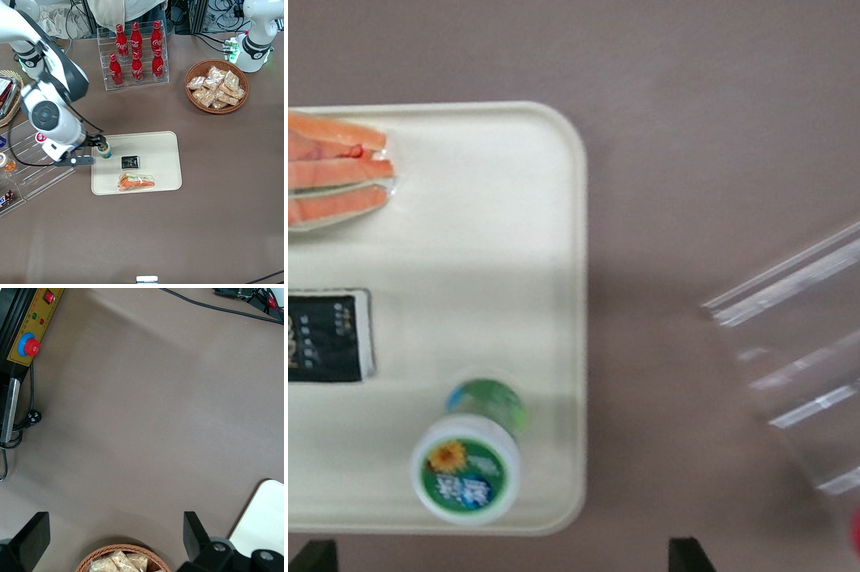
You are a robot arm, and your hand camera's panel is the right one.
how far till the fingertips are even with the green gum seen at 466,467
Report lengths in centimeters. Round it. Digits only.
12
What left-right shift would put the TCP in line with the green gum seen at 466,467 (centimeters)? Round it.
left 3
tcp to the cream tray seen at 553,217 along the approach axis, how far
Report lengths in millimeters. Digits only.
190
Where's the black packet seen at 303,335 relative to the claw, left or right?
left
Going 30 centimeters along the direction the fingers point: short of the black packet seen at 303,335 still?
No.
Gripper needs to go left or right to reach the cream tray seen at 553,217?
right
